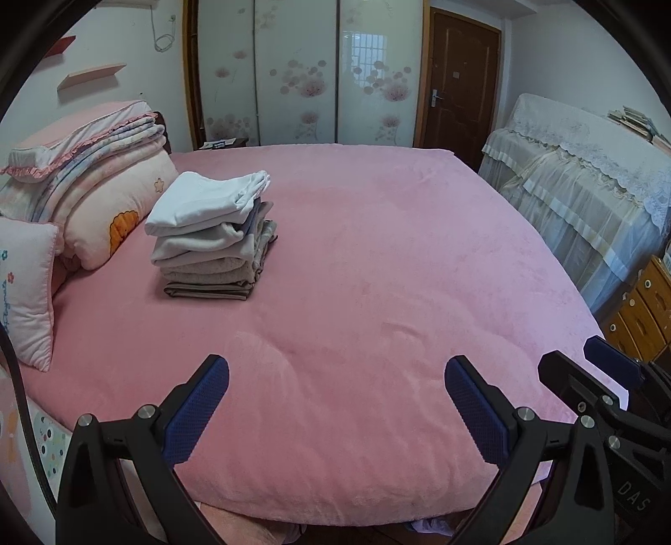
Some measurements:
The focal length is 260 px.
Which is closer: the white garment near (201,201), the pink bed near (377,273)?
The white garment.
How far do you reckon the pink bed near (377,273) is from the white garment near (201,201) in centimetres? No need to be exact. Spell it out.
Forty centimetres.
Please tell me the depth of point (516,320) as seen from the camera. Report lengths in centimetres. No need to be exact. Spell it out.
Forty-five centimetres.
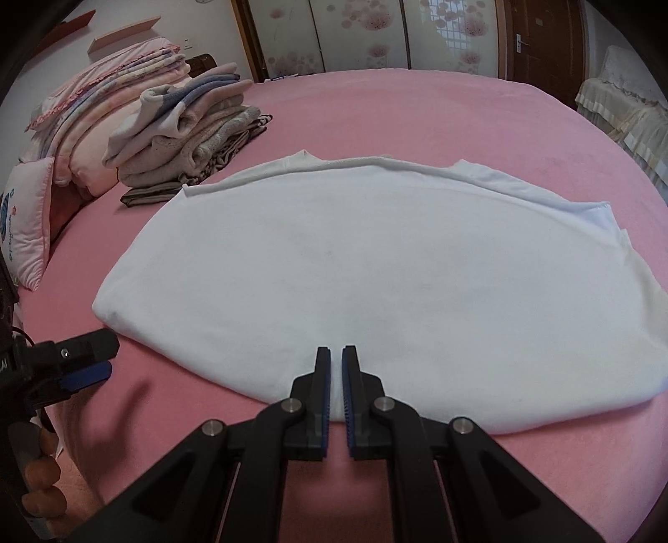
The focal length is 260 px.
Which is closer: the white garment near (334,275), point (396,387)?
Point (396,387).
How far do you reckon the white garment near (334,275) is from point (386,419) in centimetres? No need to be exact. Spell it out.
Nine centimetres.
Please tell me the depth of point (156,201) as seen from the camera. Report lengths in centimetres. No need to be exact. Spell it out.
Thirty-two centimetres.
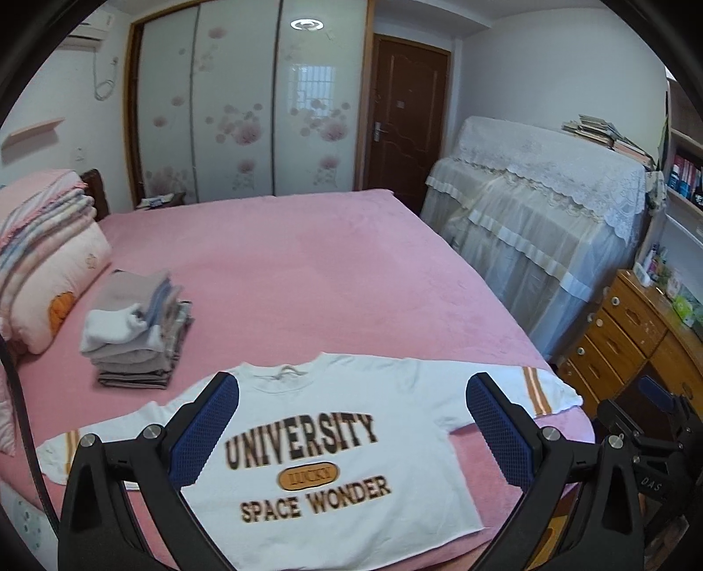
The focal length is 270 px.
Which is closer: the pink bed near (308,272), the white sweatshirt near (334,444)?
The white sweatshirt.
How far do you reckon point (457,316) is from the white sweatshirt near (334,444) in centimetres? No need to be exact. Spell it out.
Forty-seven centimetres.
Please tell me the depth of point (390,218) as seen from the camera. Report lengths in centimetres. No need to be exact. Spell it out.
One hundred twenty-four centimetres.
